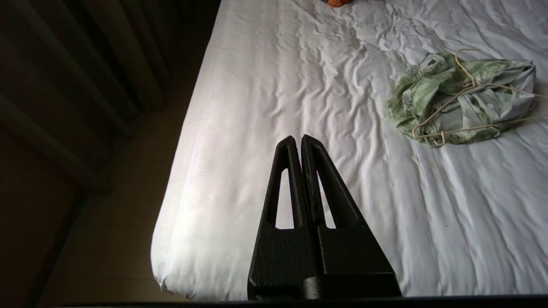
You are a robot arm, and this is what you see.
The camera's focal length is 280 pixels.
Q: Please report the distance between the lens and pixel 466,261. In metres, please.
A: 0.486 m
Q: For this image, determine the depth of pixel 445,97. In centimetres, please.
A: 63.9 cm
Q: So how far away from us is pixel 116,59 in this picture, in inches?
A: 44.7 in
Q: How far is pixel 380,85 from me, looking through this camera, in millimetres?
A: 733 mm
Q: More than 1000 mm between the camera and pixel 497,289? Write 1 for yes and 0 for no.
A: 0
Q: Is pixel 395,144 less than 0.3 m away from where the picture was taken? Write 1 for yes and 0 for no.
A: 0
